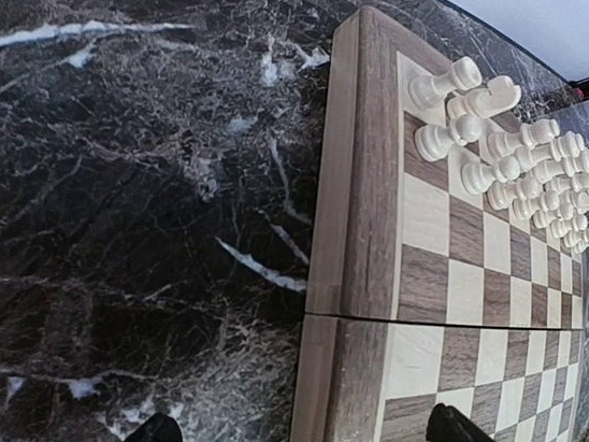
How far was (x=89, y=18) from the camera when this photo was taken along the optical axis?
0.367 feet

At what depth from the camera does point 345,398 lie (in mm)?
112

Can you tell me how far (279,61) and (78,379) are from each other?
146mm

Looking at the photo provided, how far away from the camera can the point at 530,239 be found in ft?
0.652

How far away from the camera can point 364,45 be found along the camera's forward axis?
5.78 inches

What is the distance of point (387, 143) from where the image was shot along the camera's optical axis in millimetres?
140

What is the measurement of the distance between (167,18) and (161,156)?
61mm

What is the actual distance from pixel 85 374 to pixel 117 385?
0.011 m

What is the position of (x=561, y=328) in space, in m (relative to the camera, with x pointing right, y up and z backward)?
(0.198, -0.077, -0.215)

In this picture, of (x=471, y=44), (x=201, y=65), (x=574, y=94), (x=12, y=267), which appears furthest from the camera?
(x=574, y=94)

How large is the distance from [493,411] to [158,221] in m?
0.185

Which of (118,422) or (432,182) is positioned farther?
(432,182)

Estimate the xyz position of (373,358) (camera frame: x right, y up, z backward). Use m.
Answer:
(0.028, -0.048, -0.121)

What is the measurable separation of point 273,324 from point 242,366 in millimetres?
19

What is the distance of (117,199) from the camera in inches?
4.37

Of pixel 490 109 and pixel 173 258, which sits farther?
pixel 490 109

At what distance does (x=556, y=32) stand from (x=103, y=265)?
51.5cm

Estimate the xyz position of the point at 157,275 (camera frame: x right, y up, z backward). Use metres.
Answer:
(-0.045, -0.018, -0.114)

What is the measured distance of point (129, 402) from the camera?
0.101 metres

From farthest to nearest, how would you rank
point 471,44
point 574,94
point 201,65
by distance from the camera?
point 574,94, point 471,44, point 201,65

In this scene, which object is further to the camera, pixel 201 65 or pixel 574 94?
pixel 574 94

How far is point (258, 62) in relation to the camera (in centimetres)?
14.7

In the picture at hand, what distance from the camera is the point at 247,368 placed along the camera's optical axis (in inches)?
4.87
